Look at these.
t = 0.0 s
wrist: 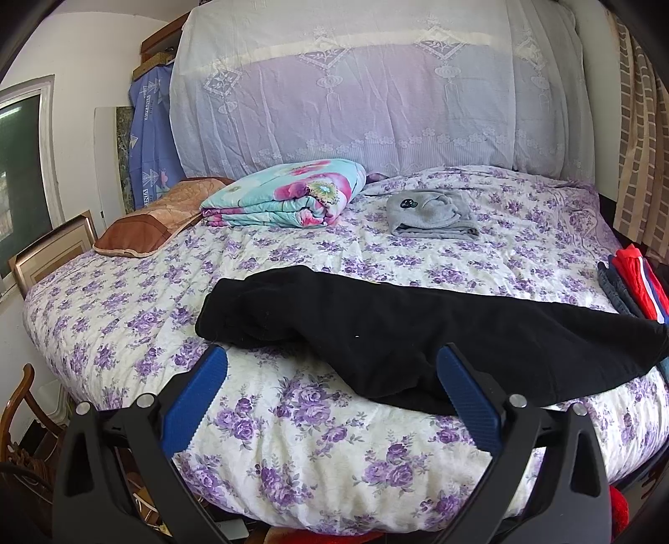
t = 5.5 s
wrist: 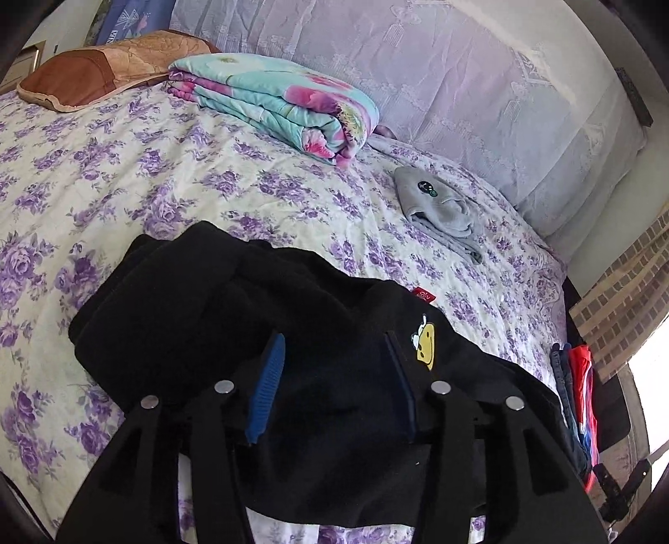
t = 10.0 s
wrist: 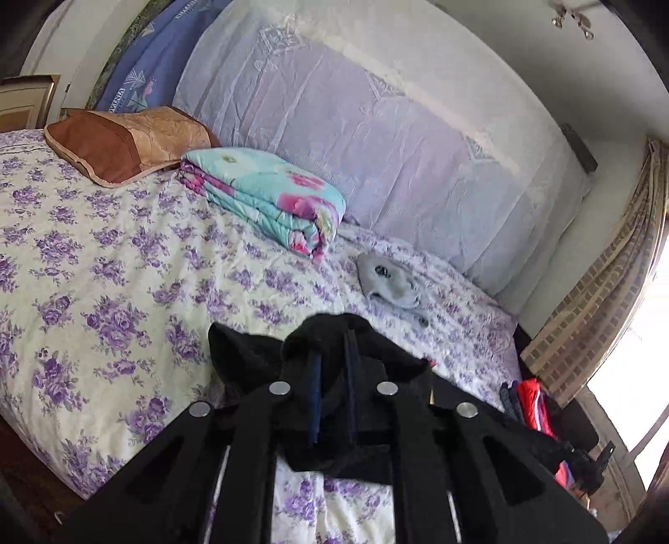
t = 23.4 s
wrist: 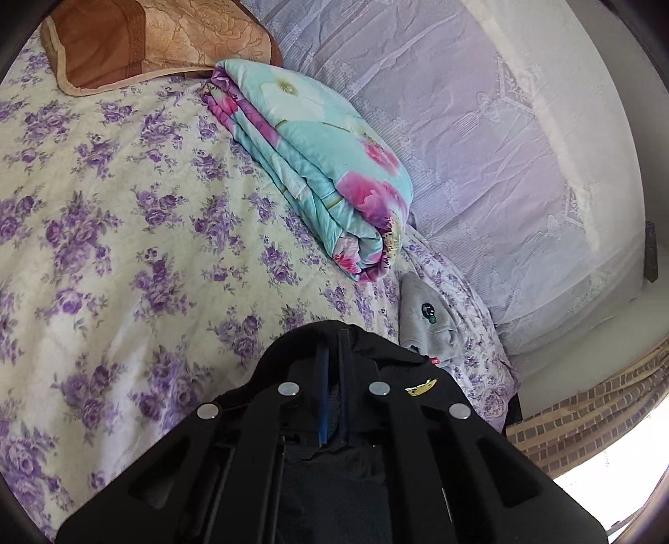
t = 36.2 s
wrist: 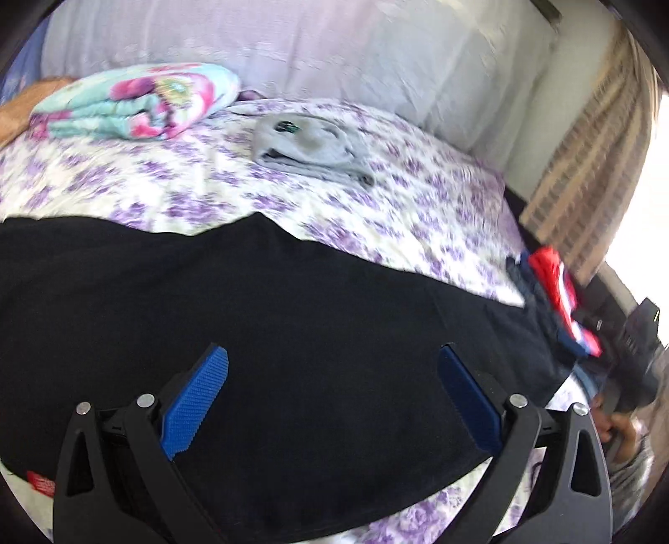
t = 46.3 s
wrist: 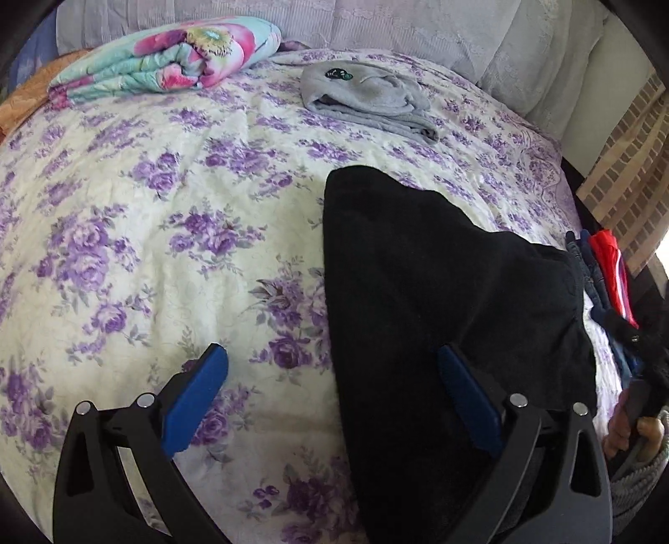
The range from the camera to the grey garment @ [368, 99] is 13 in.
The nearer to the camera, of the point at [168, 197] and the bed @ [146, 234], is the bed @ [146, 234].
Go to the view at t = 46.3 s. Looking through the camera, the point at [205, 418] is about 3 in away.
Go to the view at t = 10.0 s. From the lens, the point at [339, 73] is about 29 in away.
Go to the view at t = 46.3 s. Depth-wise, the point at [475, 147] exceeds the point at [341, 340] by 15 in.
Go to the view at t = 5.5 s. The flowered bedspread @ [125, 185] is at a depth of 7 in.
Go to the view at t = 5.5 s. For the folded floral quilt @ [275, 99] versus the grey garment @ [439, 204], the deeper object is the grey garment.
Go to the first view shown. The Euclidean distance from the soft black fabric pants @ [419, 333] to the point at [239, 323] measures 8 in.
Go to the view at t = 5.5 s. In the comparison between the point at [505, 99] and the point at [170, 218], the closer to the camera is the point at [170, 218].
